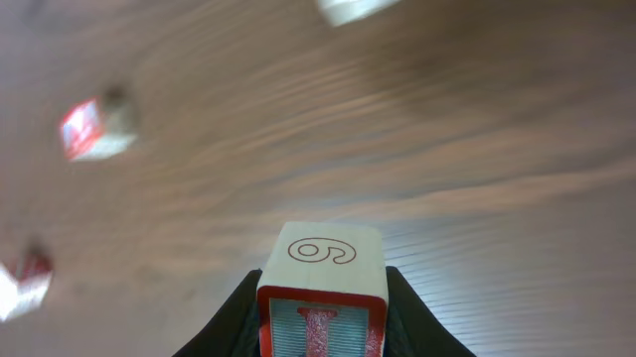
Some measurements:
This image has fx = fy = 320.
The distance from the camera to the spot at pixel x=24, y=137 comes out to 0.289 metres.
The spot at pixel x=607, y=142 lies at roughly 0.165 metres from the camera.
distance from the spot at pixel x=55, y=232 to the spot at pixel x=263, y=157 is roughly 0.220 metres
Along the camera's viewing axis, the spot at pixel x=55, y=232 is 0.289 metres out.
